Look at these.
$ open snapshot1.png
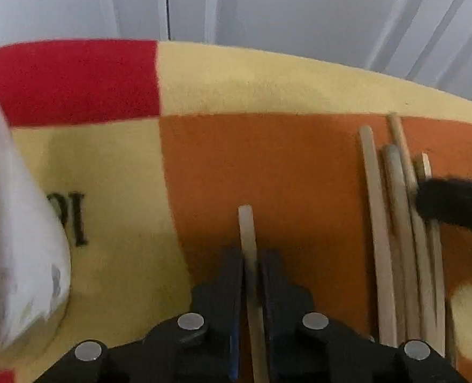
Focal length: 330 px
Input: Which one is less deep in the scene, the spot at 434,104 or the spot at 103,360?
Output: The spot at 103,360, it seems.
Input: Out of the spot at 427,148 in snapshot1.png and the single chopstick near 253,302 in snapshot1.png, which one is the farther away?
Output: Looks like the spot at 427,148 in snapshot1.png.
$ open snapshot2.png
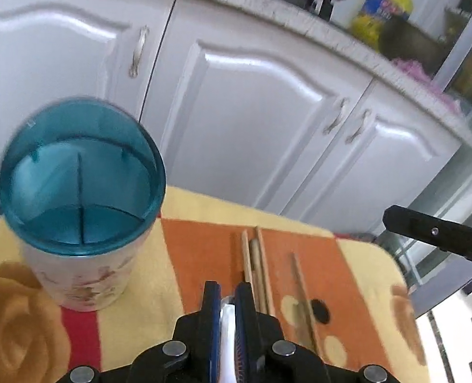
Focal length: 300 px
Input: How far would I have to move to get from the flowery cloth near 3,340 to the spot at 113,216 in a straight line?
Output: Best guess: 6.1 inches.
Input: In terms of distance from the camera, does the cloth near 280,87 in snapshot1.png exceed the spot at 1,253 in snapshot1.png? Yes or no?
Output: yes
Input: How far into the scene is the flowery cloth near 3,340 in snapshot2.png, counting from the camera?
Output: About 6.6 inches from the camera.
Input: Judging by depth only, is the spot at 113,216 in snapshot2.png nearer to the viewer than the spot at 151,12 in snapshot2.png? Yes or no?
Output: yes
